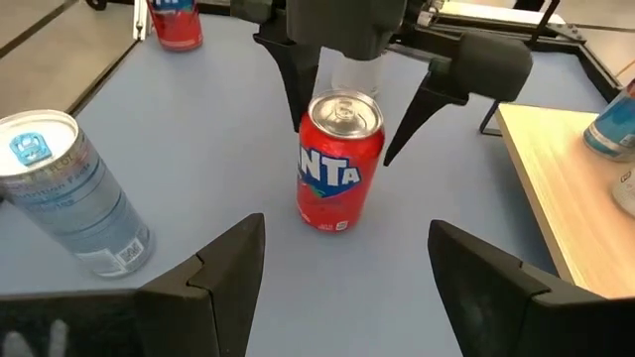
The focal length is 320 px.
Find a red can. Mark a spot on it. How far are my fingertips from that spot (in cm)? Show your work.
Where the fingertips would meet: pixel (352, 234), depth ~ 10.9 cm
Red can: pixel (342, 120), depth ~ 22.1 cm
Ahead = object depth - fingertip depth = 22.1 - 10.9 = 11.2 cm
Right of the fingertips ~ 0.4 cm
Down from the fingertips ~ -5.9 cm
Distance = sqrt(ahead**2 + right**2 + down**2) = sqrt(11.2**2 + 0.4**2 + (-5.9)**2) = 12.7 cm
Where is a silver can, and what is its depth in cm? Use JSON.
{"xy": [58, 183], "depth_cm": 18.0}
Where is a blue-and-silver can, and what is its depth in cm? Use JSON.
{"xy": [609, 134], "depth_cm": 32.5}
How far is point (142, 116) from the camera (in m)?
0.393
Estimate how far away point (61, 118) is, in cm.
19.2
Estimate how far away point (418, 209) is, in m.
0.336
